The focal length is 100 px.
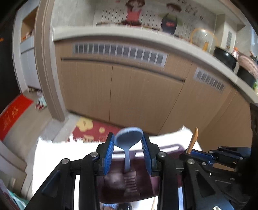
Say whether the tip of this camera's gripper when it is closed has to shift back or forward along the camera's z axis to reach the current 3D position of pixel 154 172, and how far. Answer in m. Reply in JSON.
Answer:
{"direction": "back", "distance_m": 0.070}

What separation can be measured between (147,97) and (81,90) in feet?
1.662

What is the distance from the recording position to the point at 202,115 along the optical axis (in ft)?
2.043

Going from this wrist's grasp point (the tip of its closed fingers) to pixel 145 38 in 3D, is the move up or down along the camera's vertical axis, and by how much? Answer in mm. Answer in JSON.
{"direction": "up", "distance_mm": 384}

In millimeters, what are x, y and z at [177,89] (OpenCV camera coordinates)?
(299, -127, 553)

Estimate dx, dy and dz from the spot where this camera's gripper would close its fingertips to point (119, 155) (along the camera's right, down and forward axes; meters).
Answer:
(-0.016, 0.045, 0.030)

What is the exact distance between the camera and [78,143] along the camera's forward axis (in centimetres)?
26.0

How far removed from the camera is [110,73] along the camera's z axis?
581 millimetres

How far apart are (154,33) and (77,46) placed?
1.543ft

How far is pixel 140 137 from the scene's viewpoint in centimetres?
11.1

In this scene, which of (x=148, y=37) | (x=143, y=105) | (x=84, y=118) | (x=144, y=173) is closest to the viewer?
(x=144, y=173)

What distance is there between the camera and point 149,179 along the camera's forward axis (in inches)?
5.73

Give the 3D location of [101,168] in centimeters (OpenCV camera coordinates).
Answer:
(-2.0, 4.4, 6.3)

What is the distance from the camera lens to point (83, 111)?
870mm

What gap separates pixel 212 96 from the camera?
50.6 cm

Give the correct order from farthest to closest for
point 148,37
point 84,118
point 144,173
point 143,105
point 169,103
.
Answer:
point 84,118 > point 143,105 > point 169,103 > point 148,37 > point 144,173

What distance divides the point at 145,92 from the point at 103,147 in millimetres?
565

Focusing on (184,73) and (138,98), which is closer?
(184,73)

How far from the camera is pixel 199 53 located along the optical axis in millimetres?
355

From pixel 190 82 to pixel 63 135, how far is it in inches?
43.60

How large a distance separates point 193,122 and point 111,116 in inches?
27.25

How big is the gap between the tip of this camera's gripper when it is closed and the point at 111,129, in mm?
852

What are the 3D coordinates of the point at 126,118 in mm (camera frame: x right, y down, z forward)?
(-15, 70, 805)

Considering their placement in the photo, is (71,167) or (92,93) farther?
(92,93)

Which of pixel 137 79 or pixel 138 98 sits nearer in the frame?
pixel 137 79

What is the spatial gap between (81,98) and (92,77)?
0.247 meters

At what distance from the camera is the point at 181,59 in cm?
43.4
